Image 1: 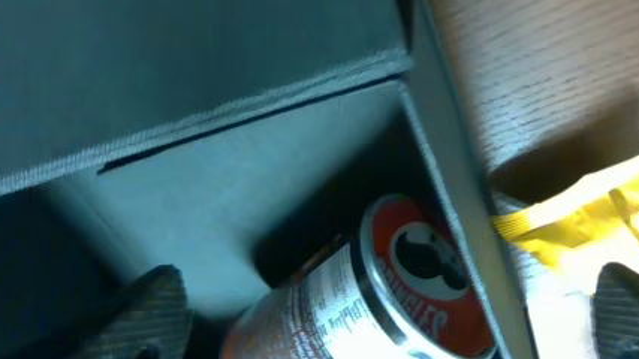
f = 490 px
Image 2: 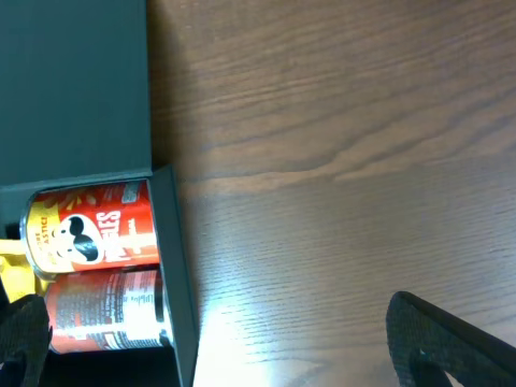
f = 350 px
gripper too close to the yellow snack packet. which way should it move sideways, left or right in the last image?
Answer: right
